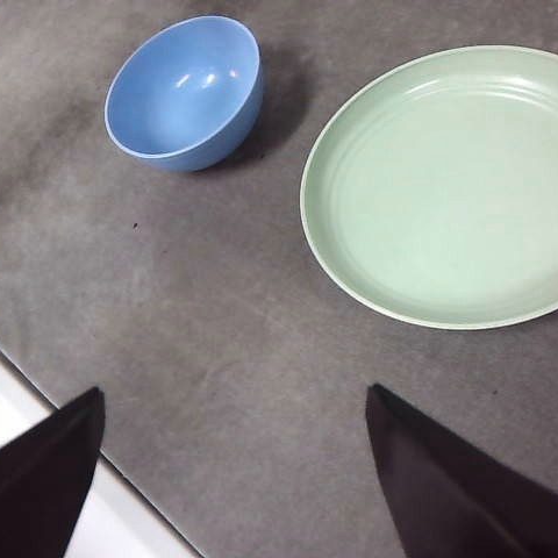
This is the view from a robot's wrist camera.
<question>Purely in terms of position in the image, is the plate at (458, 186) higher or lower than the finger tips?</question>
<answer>Higher</answer>
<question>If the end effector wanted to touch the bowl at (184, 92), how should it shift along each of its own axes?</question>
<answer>Left by 4.5 cm, then up by 5.7 cm, then forward by 39.1 cm</answer>
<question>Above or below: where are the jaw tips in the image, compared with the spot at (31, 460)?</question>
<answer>Above</answer>
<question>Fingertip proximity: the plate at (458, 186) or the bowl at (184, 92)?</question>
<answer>The plate</answer>
